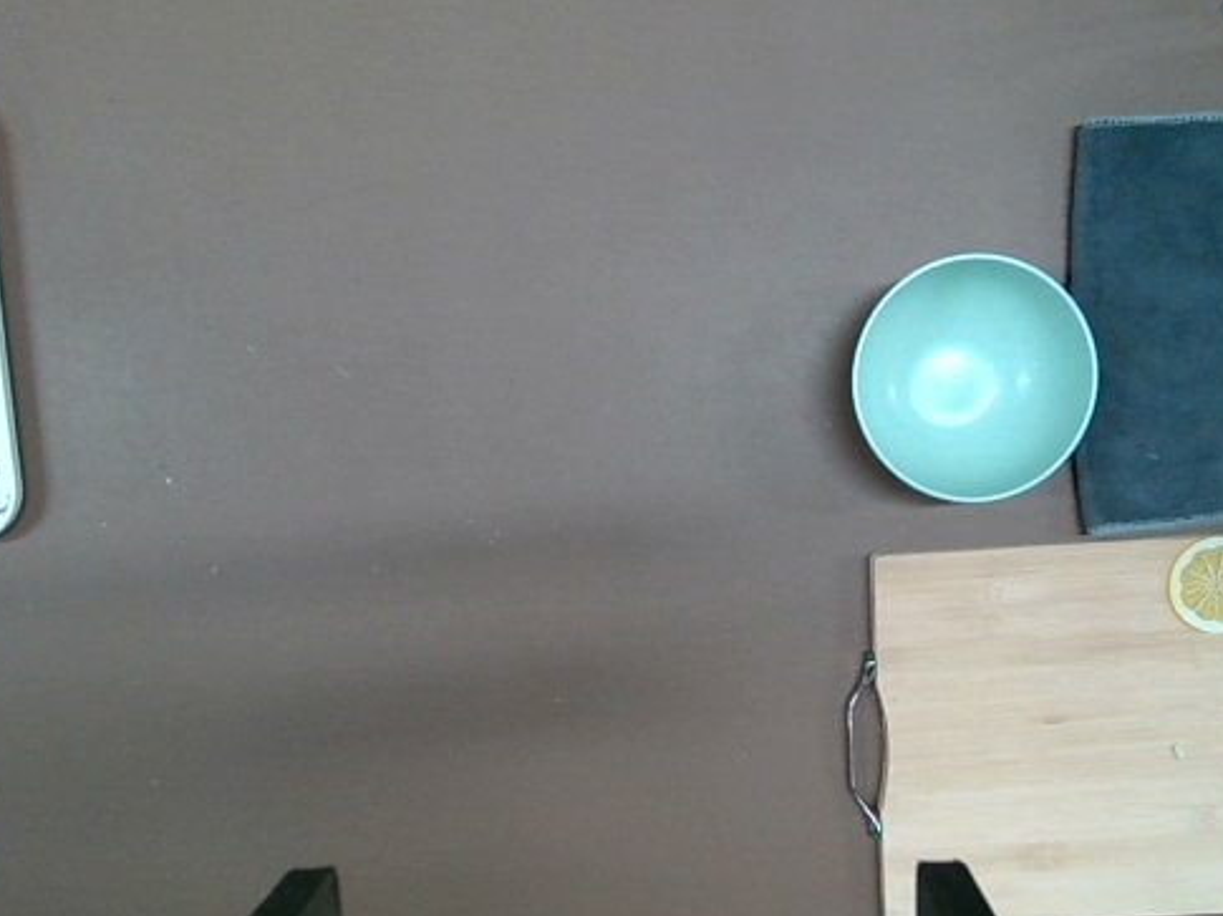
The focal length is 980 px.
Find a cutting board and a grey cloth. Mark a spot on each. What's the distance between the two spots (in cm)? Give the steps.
Cutting board: at (1080, 740), depth ≈ 59.0 cm
Grey cloth: at (1176, 193), depth ≈ 56.2 cm
Offset in the image plane ≈ 32.7 cm
Depth offset = 59.0 − 56.2 = 2.8 cm
Total distance = √(offset in the image plane² + depth offset²) = √(32.7² + 2.8²) = 32.8 cm
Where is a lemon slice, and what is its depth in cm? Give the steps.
Location: (1221, 576)
Edge pixels: (1217, 536), (1217, 632)
Size in the image = 632 − 536 = 96 px
Actual size ≈ 5.8 cm
Depth = focal length × actual size / size in the image = 980 × 5.8 / 96 = 59.2 cm
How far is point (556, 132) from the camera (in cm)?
56.2
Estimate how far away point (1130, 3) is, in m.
0.554
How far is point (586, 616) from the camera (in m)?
0.593
